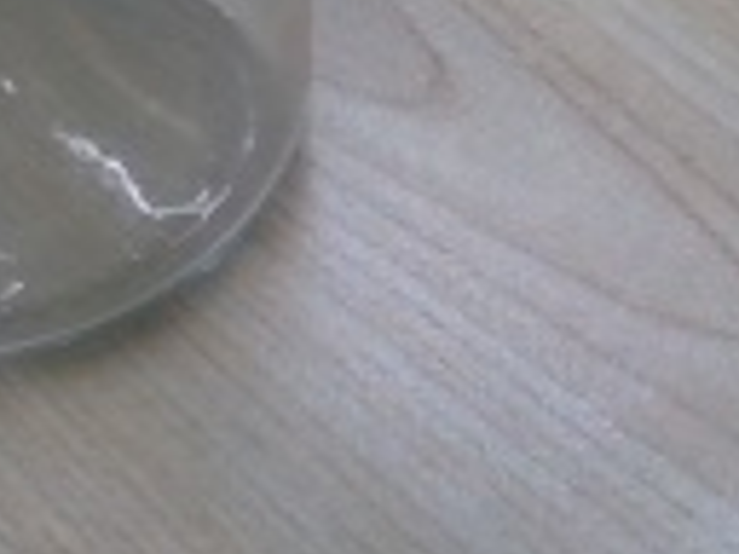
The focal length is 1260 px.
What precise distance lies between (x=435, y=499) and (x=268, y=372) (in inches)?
0.71

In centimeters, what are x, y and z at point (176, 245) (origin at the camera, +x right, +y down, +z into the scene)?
(-1.8, -0.3, 11.3)

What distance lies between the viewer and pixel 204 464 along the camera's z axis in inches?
4.04

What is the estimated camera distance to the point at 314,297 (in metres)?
0.112

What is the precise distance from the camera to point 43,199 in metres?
0.105

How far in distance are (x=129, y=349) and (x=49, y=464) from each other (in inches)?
0.49

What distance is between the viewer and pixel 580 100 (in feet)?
0.414

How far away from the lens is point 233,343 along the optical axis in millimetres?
109

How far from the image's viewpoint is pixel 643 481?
10.4cm

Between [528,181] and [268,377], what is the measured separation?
1.26 inches

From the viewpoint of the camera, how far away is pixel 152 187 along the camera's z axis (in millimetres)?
112

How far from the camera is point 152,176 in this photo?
111mm

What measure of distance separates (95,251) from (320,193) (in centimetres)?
2.2

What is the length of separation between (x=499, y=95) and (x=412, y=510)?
1.78 inches

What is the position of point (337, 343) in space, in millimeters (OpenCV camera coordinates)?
(-3, 6, 110)

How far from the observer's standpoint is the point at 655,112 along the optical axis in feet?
0.413

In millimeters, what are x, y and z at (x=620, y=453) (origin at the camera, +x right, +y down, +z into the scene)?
(21, 15, 106)
